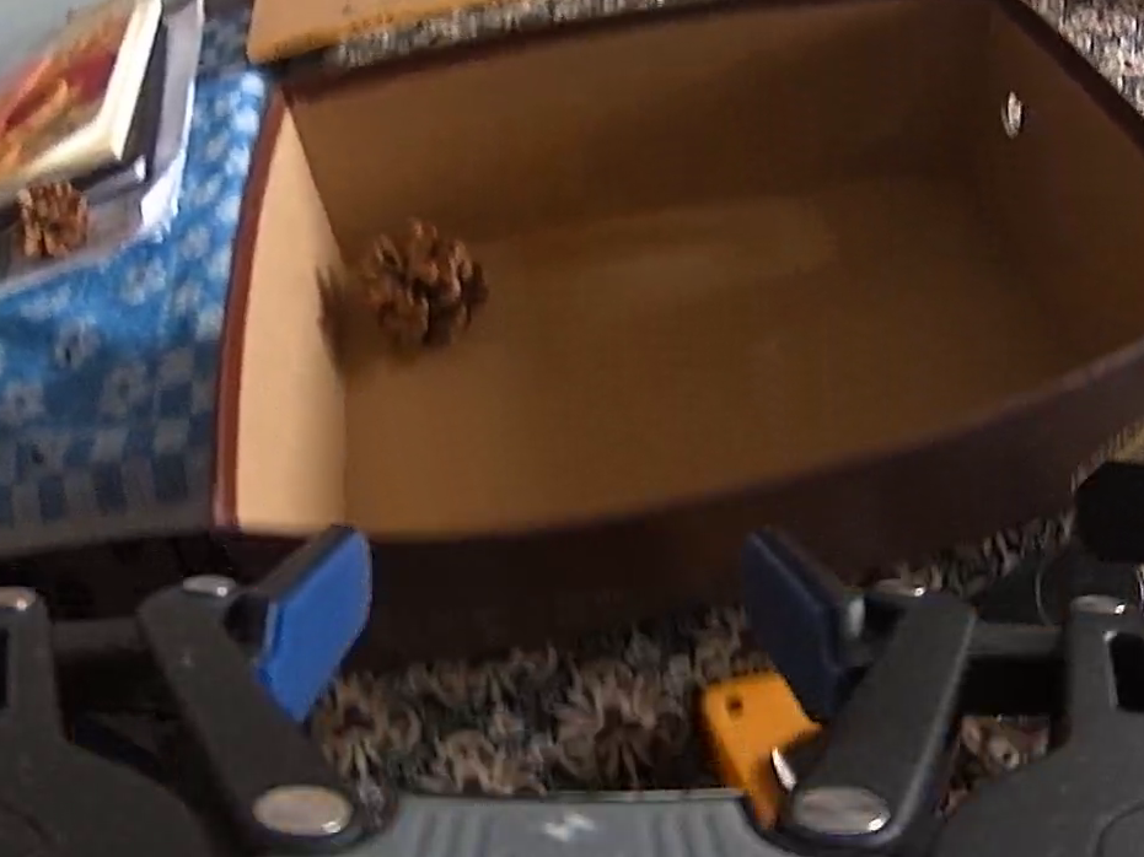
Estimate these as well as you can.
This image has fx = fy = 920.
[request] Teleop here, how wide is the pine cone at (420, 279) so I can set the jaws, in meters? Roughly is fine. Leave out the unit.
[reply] 0.05
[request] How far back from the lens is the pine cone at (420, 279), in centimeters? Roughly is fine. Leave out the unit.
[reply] 37
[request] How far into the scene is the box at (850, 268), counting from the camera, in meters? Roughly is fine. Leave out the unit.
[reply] 0.39
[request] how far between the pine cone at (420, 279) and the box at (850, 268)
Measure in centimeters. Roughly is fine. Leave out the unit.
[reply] 19
